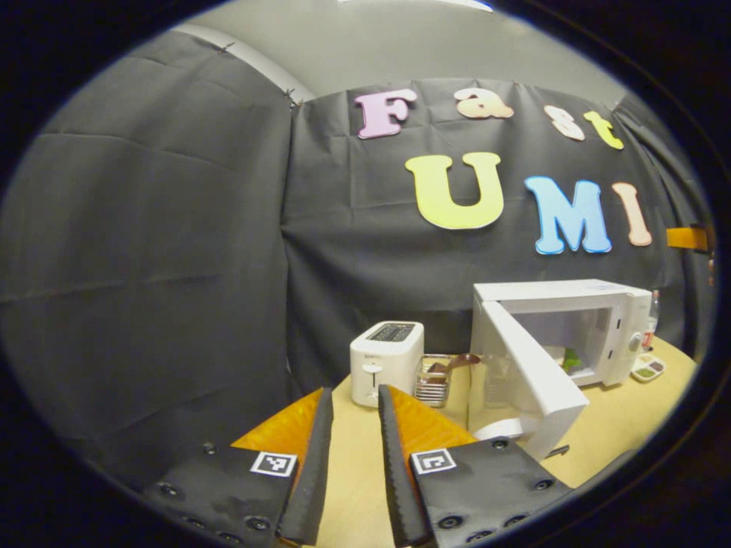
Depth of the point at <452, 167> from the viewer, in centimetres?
~77.6 centimetres

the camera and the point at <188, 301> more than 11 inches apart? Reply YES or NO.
YES

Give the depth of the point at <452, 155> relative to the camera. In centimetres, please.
~77.8 centimetres

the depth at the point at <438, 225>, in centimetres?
~77.2 centimetres

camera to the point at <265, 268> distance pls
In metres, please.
~0.813 metres

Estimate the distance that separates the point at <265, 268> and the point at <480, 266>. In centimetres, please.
~73.7 centimetres

